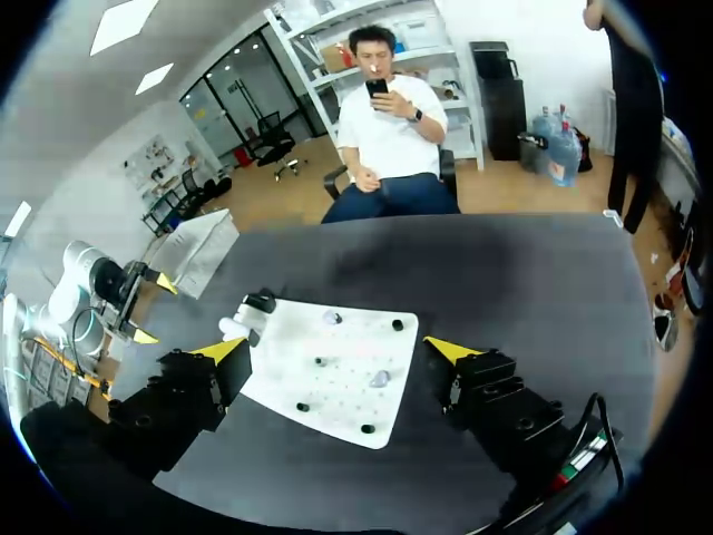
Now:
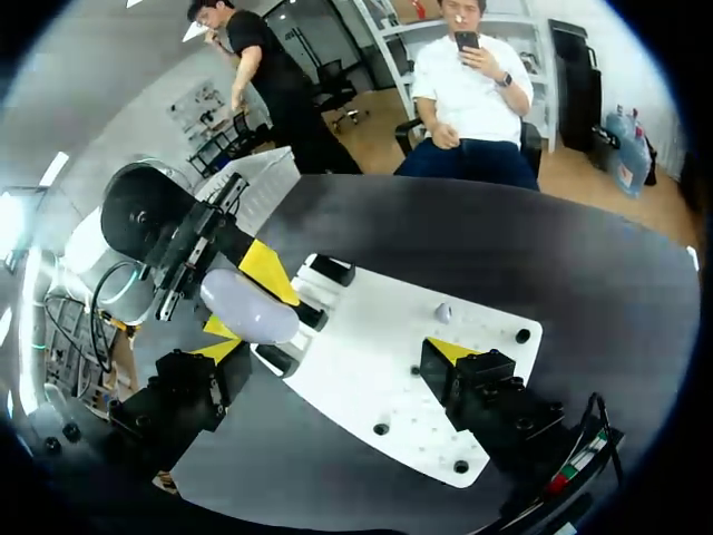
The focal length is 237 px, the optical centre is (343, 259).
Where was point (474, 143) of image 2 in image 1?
[393, 181]
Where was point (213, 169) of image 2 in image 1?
[165, 228]
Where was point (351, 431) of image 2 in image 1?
[284, 416]
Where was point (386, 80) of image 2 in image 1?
[321, 128]
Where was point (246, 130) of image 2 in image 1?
[194, 187]
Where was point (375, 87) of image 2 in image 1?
[314, 134]
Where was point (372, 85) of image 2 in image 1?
[310, 132]
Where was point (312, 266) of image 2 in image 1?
[246, 303]
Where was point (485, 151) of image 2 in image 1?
[404, 186]
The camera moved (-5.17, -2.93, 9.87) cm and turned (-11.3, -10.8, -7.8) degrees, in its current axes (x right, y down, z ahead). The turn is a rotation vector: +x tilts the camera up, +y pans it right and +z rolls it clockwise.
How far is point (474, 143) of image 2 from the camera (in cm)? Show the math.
In image 1: (393, 181)
Lens distortion: too large to triangulate
Depth by eye ~ 64.9 cm
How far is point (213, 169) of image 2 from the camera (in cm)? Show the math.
In image 1: (165, 228)
Lens distortion: too large to triangulate
Depth by eye ~ 322.0 cm
